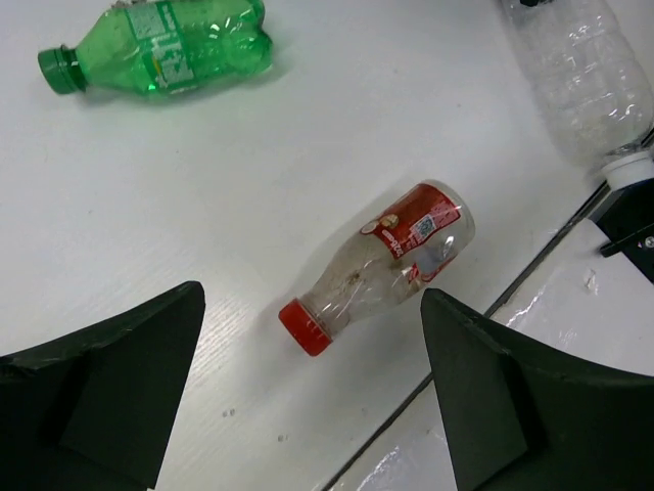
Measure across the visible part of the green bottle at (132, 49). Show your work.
True span ≈ 15.9 cm
Edges: (38, 55), (270, 41)
Span in the image = √((270 - 38)² + (55 - 41)²) = 232 px
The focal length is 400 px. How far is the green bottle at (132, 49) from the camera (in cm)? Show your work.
Distance from the camera = focal length × true span / span in the image = 400 × 15.9 / 232 = 27.4 cm
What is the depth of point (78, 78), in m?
0.281
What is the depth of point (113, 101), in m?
0.314
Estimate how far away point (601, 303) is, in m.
0.322
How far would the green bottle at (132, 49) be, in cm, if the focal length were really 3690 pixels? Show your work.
Distance from the camera = focal length × true span / span in the image = 3690 × 15.9 / 232 = 252.9 cm
